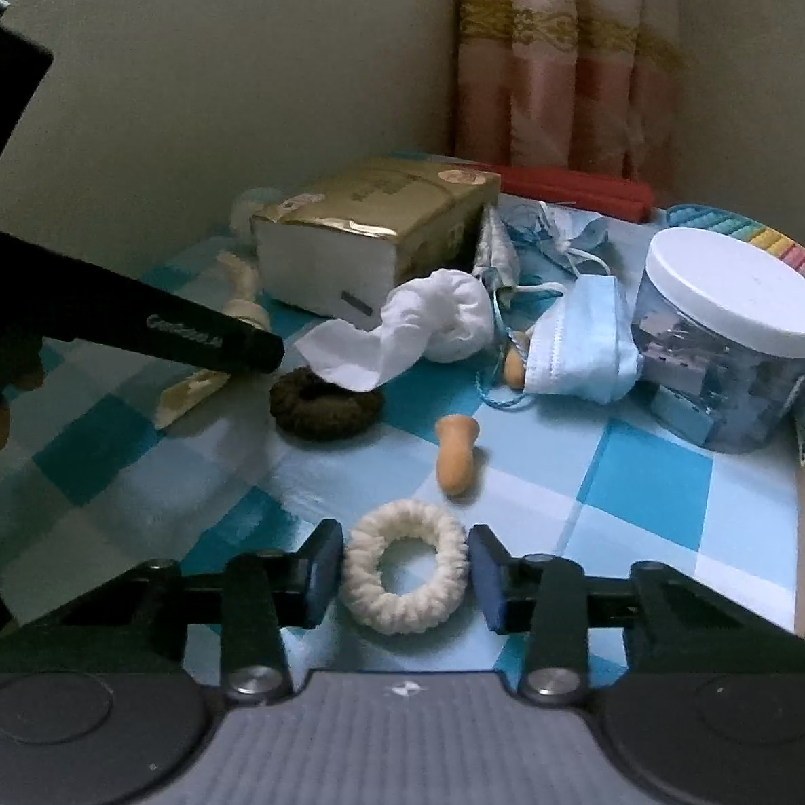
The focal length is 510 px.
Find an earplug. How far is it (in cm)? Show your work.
Pixel: (455, 470)
Opposite edges: (457, 414), (457, 495)
Size in pixels = 495 - 414 = 81 px
Physical size: about 3.2 cm
Distance = focal length * physical size / size in pixels = 510 * 3.2 / 81 = 20.1 cm
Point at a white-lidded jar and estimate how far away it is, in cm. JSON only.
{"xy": [730, 329], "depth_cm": 17.0}
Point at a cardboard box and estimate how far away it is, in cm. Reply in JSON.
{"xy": [368, 228], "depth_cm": 23.0}
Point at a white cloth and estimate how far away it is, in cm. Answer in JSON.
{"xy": [436, 317], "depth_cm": 22.4}
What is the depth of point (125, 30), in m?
0.224
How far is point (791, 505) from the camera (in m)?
0.180
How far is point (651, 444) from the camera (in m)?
0.209
